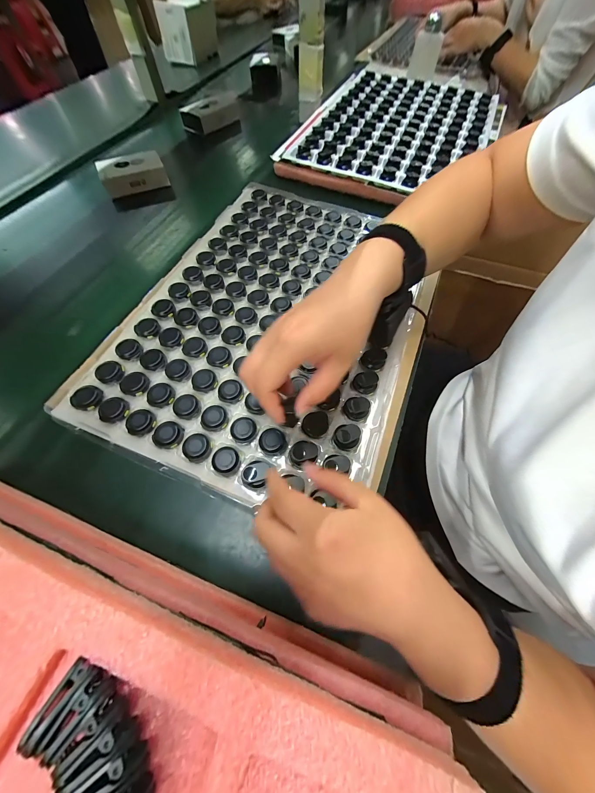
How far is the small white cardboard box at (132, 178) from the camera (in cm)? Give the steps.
Endpoints: (100, 181), (164, 166)
Actual size ~ 13.3 cm
Size in the image = sqrt((164 - 100)**2 + (181 - 166)**2) = 66 px
Focal length ~ 270 px
Depth = focal length * actual size / size in the image = 270 * 13.3 / 66 = 54.4 cm
